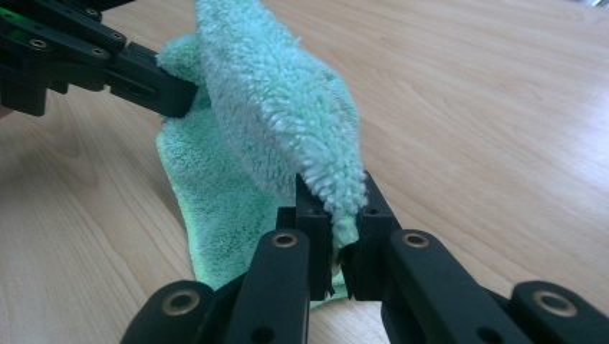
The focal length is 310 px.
> Is the distance from the camera to the point at (313, 16) smaller than the distance from the camera to the point at (135, 252)?
no
> Estimate the extra distance from the camera to the point at (579, 162) compared with the point at (336, 323). Use centimetres. Leave out the unit.
6
> How much distance separates the camera from the point at (151, 108), in centimetres? Leave out the unit.
18
> By how much does the camera's distance to the point at (17, 83) exceed its distance to the point at (267, 118), in centimetres? Leave out the unit.
4
> How far is the point at (151, 108) located from the point at (579, 162), in centimetres? Leave out the unit.
27
> Distance between the point at (313, 16) and the point at (267, 118) please
Use centimetres. Leave out the unit.
31
